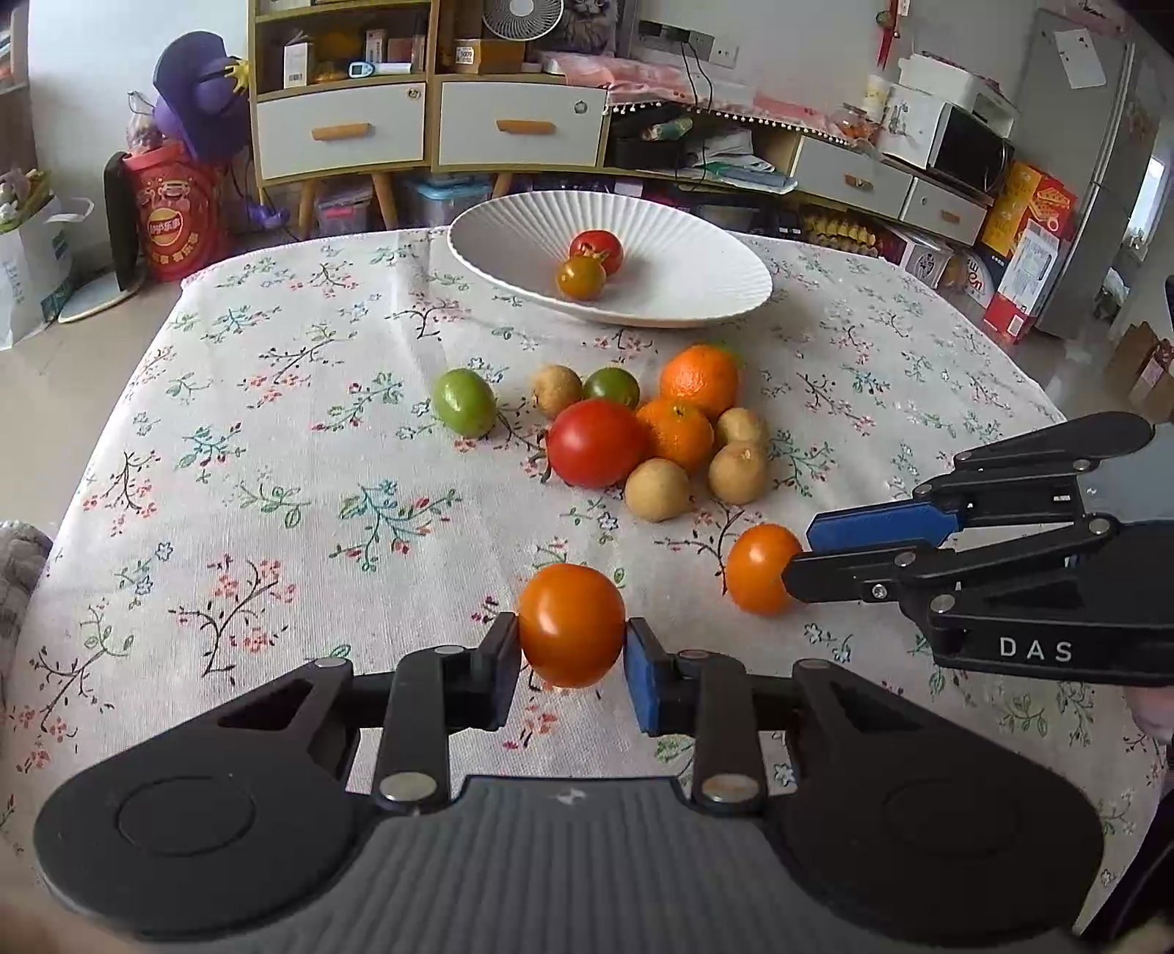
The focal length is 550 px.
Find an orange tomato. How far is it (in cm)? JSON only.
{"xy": [571, 624], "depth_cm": 13.9}
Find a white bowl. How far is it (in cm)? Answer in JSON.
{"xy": [682, 293], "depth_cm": 33.9}
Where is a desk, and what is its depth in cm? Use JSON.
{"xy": [219, 456], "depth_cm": 22.0}
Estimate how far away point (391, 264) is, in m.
0.35
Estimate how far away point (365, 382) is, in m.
0.26
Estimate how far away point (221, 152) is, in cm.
82.6
